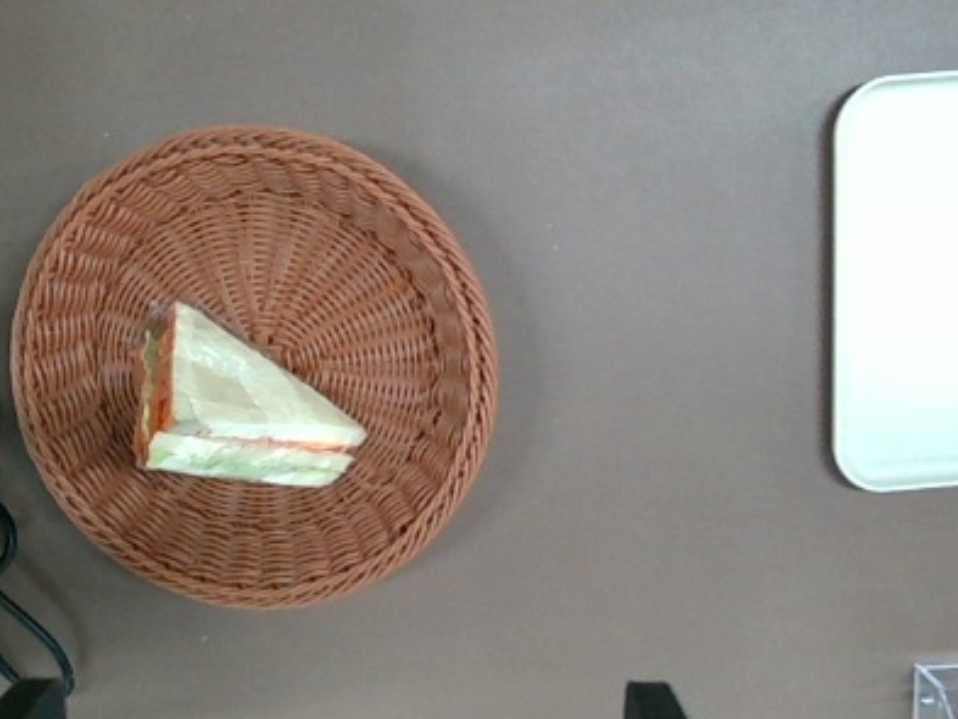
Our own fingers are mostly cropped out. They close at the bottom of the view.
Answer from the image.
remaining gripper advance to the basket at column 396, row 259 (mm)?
443 mm.
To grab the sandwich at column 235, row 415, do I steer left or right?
Left.
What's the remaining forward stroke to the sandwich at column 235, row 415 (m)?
0.360 m.
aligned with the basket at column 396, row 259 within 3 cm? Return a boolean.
False
